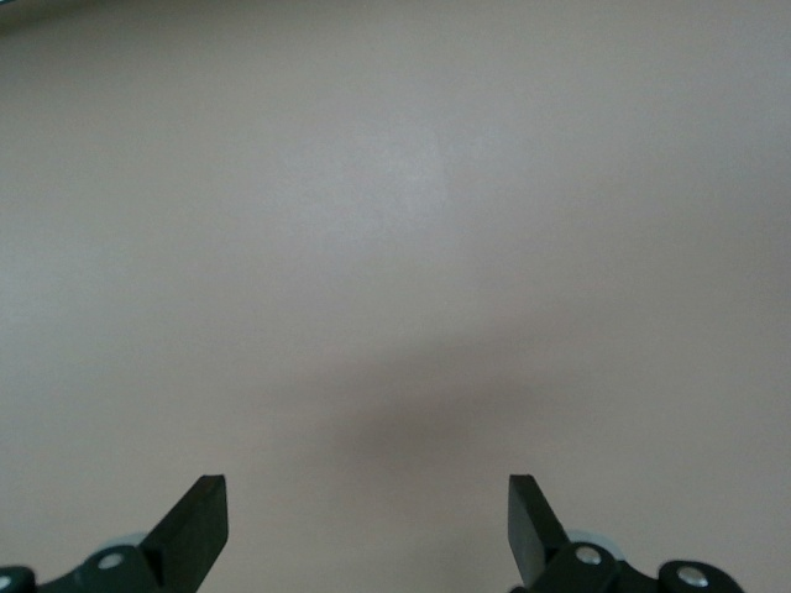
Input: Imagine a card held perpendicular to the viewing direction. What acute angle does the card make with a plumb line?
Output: 83 deg
